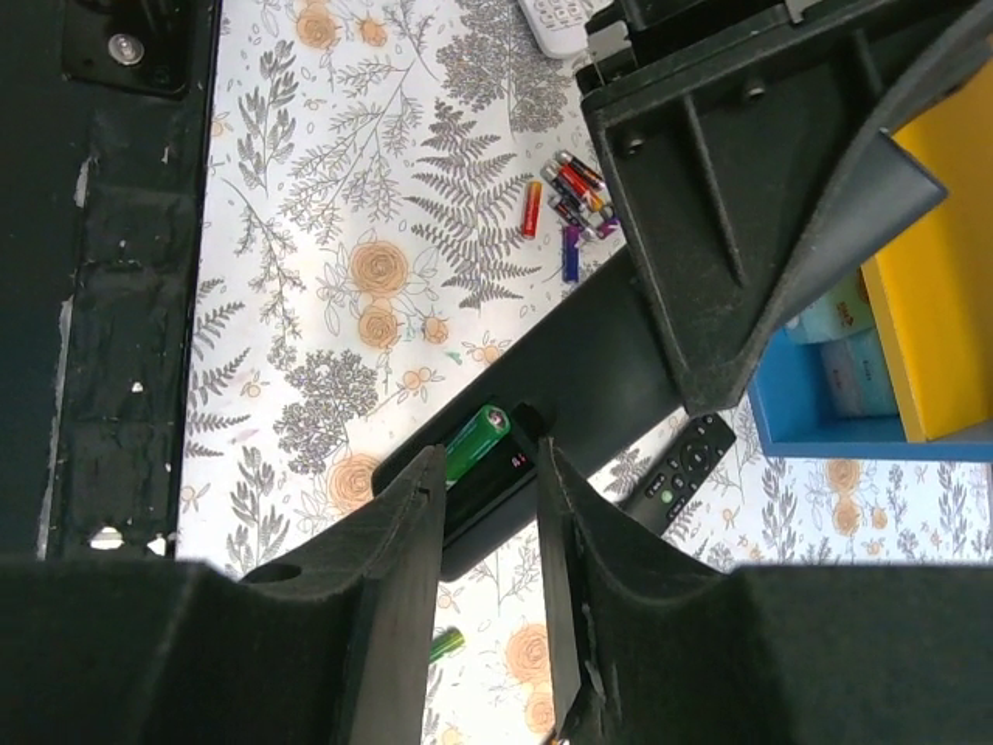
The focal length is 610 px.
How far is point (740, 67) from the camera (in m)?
0.137
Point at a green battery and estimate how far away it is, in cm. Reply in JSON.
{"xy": [487, 427], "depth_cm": 17.6}
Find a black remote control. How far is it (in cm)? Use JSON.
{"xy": [705, 441], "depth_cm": 47.1}
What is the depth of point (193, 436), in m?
0.374
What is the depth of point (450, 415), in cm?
19.1
